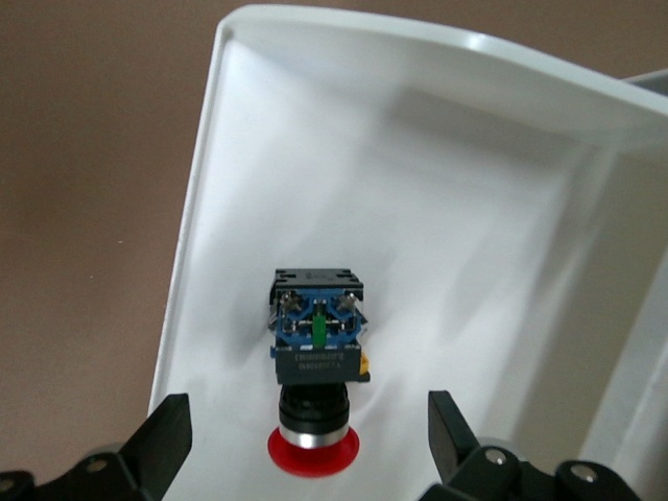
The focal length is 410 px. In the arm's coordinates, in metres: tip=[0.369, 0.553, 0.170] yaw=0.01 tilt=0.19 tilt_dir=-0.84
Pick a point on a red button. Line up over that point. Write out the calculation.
Red button: at (313, 418)
Where the gripper would land: (309, 399)
Offset right in the image ≈ 0.001 m
Offset up in the image ≈ -0.008 m
Image right, in the arm's axes = (cos(yaw), sin(yaw)) = (cos(0.01), sin(0.01)) = (1.000, 0.010)
Image up, in the arm's axes = (-sin(yaw), cos(yaw)) = (-0.010, 1.000)
Move = offset right × image right + offset up × image up = 0.001 × (1.000, 0.010) + (-0.008) × (-0.010, 1.000) = (0.001, -0.008) m
Target = tip + move = (0.369, 0.553) + (0.001, -0.008) = (0.370, 0.545) m
Distance to move = √(0.001² + (-0.008)²) = 0.008 m
Lined up already (within 0.02 m)? 0.008 < 0.02, so yes
